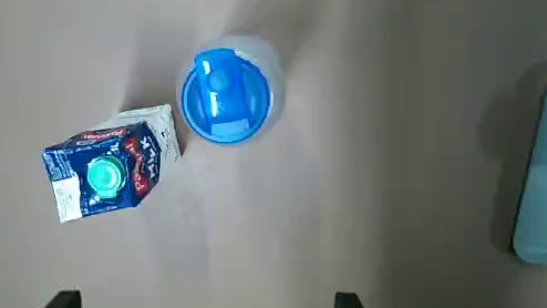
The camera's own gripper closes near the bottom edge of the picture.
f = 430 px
- Distance and direction, both horizontal and vertical, from the gripper's aim to the bottle seen at (233, 82)? Round it.
- Right 1 centimeter, up 9 centimeters.
- Compute the distance along the gripper's forward axis from the finger tips to the bottle seen at (233, 82). Round it.
- 15 centimeters.
